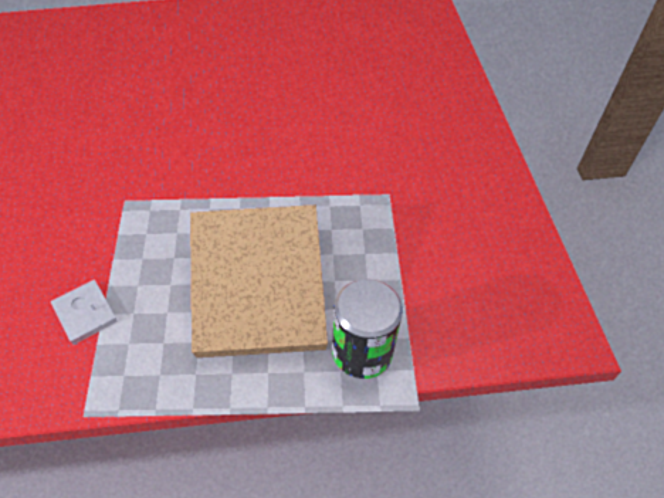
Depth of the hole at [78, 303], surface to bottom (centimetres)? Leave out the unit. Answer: 0.4
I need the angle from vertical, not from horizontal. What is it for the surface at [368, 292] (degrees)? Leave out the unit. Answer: 90
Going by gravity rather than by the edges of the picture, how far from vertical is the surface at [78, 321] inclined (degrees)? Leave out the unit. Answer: 90
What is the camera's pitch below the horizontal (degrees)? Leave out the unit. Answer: 53
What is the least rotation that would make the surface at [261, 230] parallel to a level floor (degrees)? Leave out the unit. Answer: 18
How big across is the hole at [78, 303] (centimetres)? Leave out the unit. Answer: 1.9
